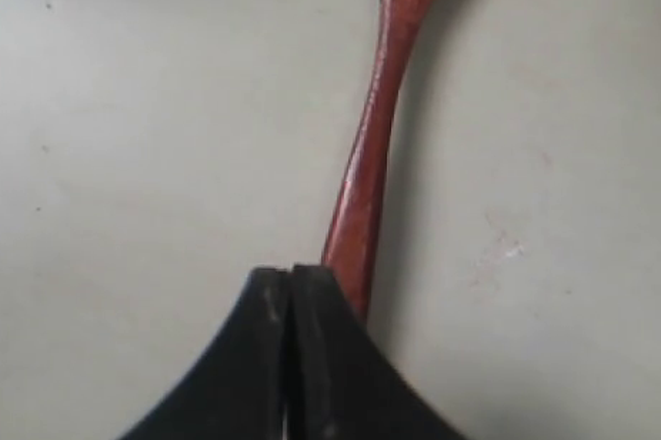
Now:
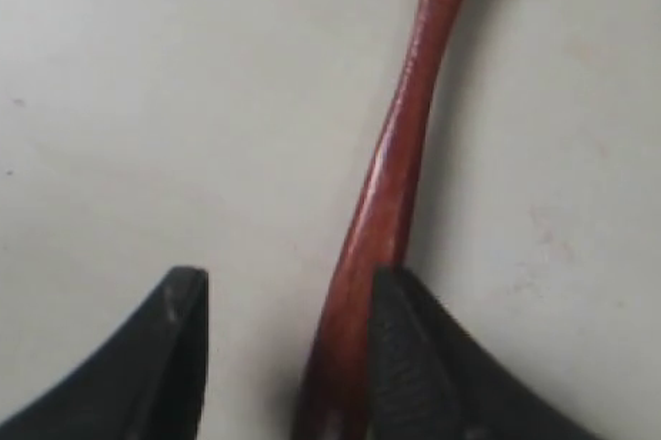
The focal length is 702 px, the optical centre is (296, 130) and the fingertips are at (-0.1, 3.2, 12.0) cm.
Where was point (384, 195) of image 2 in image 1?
[355, 207]
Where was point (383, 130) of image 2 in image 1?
[352, 152]
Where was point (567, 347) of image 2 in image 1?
[523, 332]
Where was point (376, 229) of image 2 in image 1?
[349, 237]
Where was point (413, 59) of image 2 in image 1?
[375, 90]
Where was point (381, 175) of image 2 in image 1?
[352, 190]
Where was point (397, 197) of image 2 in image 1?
[366, 209]
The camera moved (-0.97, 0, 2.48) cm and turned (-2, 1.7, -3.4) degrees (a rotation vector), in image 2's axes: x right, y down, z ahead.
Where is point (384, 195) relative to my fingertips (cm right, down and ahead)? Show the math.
Same point in image 1: (355, 207)
Lens distortion: small
Corrected for the turn = (355, 207) rotated by (2, -1.7, 3.4) degrees = (330, 185)
Parallax in x = 330 - 384 = -54 px
Pixels from centre = 330 - 296 = 34 px
Depth = (focal length * move right - pixels from centre * move ahead) / parallax = (702 * (-0.97) - 34 * 2.48) / (-54) = (-680.94 - 84.32) / (-54) = -765.26 / (-54) = 14.2 cm
Right of the camera = (x - centre x) * depth / focal length = (384 - 296) * 14.2 / 702 = 1.8 cm
Down from the camera = (y - centre y) * depth / focal length = (195 - 130) * 14.2 / 702 = 1.3 cm
Offset = (right, down, depth) - fingertips = (1.8, 1.3, 14.2) - (-0.1, 3.2, 12.0) = (1.9, -1.9, 2.2) cm
Would the fingertips close on that exact spot? no
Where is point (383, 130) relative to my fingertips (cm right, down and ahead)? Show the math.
Same point in image 1: (352, 152)
Lens distortion: small
Corrected for the turn = (352, 152) rotated by (2, -1.7, 3.4) degrees = (330, 130)
Parallax in x = 330 - 383 = -53 px
Pixels from centre = 330 - 296 = 34 px
Depth = (focal length * move right - pixels from centre * move ahead) / parallax = (702 * (-0.97) - 34 * 2.48) / (-53) = (-680.94 - 84.32) / (-53) = -765.26 / (-53) = 14.4 cm
Right of the camera = (x - centre x) * depth / focal length = (383 - 296) * 14.4 / 702 = 1.8 cm
Down from the camera = (y - centre y) * depth / focal length = (130 - 130) * 14.4 / 702 = 0.0 cm
Offset = (right, down, depth) - fingertips = (1.8, 0.0, 14.4) - (-0.1, 3.2, 12.0) = (1.9, -3.2, 2.4) cm
Would the fingertips close on that exact spot? no
